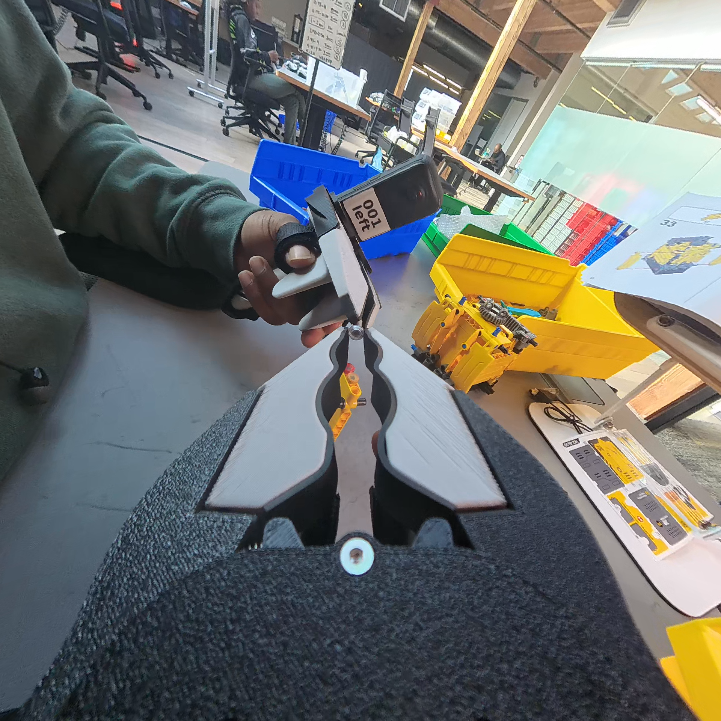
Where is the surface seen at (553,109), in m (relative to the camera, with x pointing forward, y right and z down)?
(4.887, 3.122, -4.050)

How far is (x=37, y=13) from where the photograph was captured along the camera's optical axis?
216.4 cm

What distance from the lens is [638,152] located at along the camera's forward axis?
3.758 meters

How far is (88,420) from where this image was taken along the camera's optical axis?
19.7cm

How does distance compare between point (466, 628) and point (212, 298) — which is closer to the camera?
point (466, 628)

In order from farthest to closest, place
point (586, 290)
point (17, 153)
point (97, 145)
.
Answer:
point (586, 290)
point (97, 145)
point (17, 153)

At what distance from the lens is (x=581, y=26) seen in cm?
458.3

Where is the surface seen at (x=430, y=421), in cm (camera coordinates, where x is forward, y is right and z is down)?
(8.4, 1.9, 1.7)

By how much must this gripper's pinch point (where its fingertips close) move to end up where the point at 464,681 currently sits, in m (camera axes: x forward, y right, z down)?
(-0.113, 0.013, 0.056)

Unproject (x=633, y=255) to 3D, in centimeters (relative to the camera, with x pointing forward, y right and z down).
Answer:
(32.3, 29.1, -11.2)

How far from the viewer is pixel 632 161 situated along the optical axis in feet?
12.462

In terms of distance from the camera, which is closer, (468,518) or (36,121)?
(468,518)

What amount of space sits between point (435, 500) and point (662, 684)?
38 millimetres

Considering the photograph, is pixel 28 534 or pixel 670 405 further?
pixel 670 405

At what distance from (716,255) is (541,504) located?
364 mm

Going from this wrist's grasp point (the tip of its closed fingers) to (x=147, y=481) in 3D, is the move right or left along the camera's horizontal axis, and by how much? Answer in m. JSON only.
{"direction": "left", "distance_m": 0.130}

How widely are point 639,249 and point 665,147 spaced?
511.8cm

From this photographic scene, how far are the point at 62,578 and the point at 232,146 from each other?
3933mm

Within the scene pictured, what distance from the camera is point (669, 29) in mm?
3480

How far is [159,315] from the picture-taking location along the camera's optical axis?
28.1 cm

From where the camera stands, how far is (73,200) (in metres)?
0.280

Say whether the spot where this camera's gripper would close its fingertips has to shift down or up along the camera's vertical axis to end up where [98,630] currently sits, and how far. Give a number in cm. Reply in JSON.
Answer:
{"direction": "down", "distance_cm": 5.6}

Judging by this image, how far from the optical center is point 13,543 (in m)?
0.147

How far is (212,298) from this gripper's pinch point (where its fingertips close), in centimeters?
22.6

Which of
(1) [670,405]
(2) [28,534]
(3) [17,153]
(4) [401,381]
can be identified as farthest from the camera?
(1) [670,405]

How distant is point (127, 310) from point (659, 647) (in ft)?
1.681

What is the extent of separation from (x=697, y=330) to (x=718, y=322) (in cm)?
5.3
